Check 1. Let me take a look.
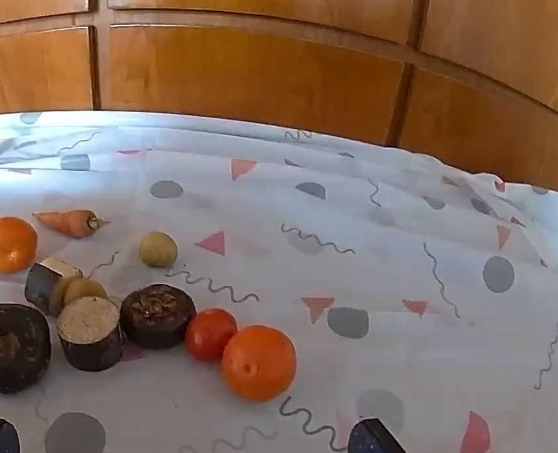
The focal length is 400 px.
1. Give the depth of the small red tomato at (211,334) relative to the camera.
207 mm.
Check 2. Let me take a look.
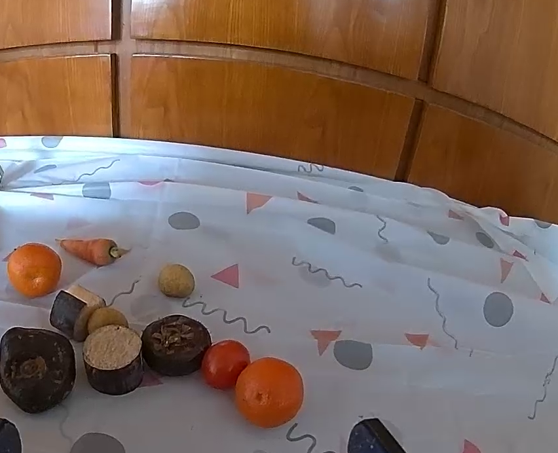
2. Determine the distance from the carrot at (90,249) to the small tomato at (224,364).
158 mm.
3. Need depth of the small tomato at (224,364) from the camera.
220 mm.
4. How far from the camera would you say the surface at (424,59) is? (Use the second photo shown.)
481 mm.
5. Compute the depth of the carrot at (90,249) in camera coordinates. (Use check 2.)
299 mm.
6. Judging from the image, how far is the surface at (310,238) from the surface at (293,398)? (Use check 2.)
209 mm.
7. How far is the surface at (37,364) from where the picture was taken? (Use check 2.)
178 mm.
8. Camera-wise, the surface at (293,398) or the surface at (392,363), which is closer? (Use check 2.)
The surface at (293,398).
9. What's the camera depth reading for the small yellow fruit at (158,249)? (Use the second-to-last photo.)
270 mm.
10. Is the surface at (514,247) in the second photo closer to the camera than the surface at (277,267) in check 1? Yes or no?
No.
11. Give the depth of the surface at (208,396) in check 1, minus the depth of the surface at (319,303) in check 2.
-127 mm.
